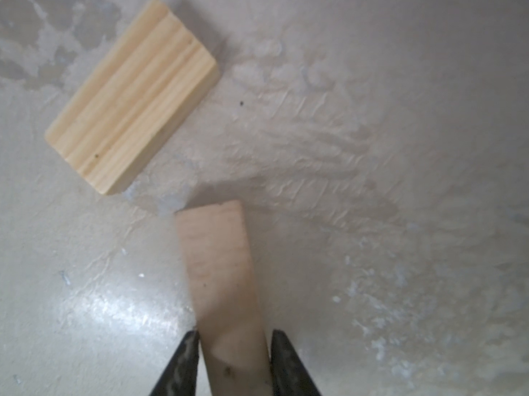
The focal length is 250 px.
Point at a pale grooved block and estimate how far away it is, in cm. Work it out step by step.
Location: (156, 74)
Edge pixels: (75, 169), (190, 32)
Size in the image = √((190 - 75)² + (169 - 32)²) = 179 px
Real size ≈ 5.9 cm
Depth = focal length × real size / size in the image = 250 × 5.9 / 179 = 8.2 cm
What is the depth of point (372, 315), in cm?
10.4
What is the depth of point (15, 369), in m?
0.112
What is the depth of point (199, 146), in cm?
9.9
